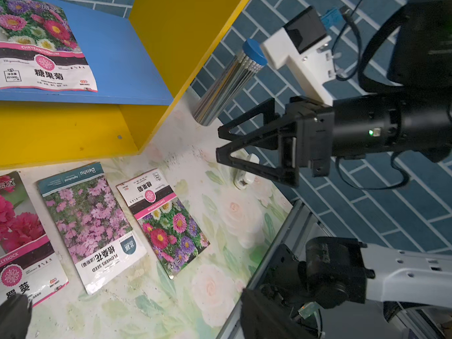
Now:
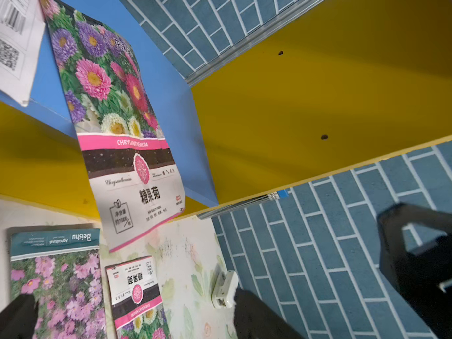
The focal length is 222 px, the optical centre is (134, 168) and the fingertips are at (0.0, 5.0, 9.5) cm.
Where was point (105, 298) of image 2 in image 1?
[120, 203]
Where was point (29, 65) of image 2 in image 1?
out of view
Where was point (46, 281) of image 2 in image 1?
[70, 201]
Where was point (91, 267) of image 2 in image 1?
[101, 186]
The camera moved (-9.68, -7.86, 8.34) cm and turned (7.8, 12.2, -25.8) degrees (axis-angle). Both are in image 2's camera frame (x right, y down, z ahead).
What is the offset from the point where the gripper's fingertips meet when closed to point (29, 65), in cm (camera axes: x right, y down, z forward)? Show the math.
In image 1: out of view, so can't triangulate
Depth by eye ≈ 12.2 cm
Right of the camera ≈ -5.7 cm
Down from the camera ≈ -5.3 cm
Offset = (right, down, depth) − fingertips = (-5.7, -5.3, 12.2) − (0.0, 5.0, 9.5) = (-5.7, -10.3, 2.7) cm
Between the fingers? no
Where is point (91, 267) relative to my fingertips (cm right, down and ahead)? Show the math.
In image 1: (101, 186)
Lens distortion: small, but non-square pixels can throw off triangulation
Depth by eye ≈ 27.4 cm
Right of the camera ≈ -5.2 cm
Down from the camera ≈ 11.2 cm
Offset = (right, down, depth) − fingertips = (-5.2, 11.2, 27.4) − (0.0, 5.0, 9.5) = (-5.2, 6.2, 17.9) cm
Between the fingers? no
